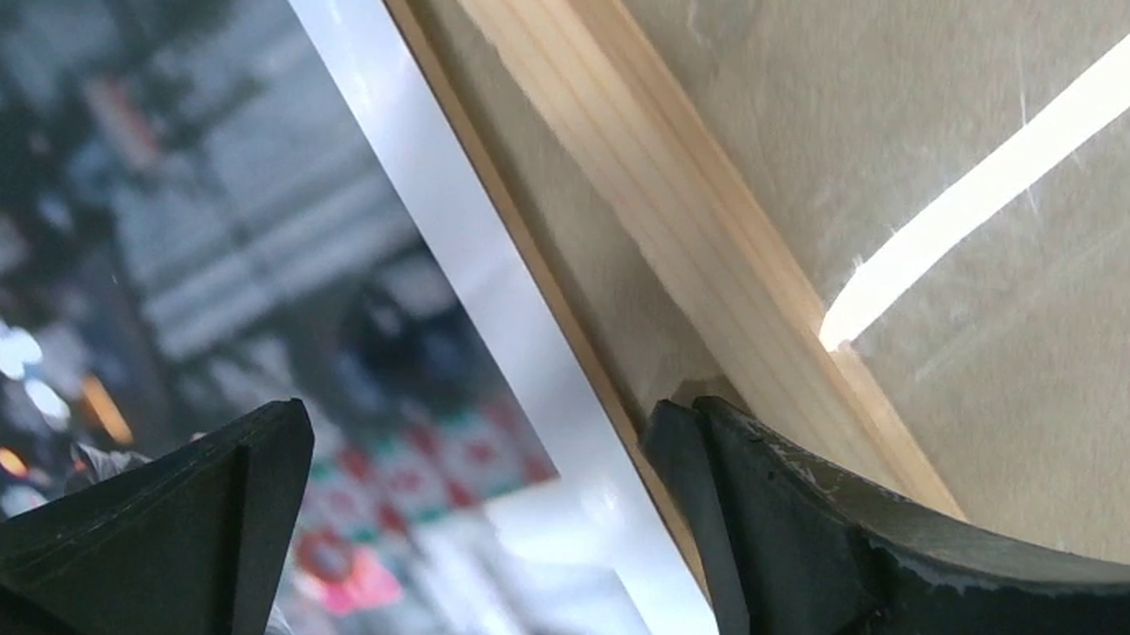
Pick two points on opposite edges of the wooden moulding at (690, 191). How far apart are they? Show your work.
True span ≈ 2.3 cm
Endpoints: (630, 234), (730, 163)
Span in the image = √((730 - 630)² + (234 - 163)²) = 123 px
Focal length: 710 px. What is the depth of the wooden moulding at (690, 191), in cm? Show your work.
Depth = focal length × true span / span in the image = 710 × 2.3 / 123 = 13.3 cm
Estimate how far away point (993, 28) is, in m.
0.11
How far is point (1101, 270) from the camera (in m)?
0.12
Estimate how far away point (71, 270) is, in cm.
17.0
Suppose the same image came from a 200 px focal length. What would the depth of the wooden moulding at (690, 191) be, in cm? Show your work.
Depth = focal length × true span / span in the image = 200 × 2.3 / 123 = 3.7 cm
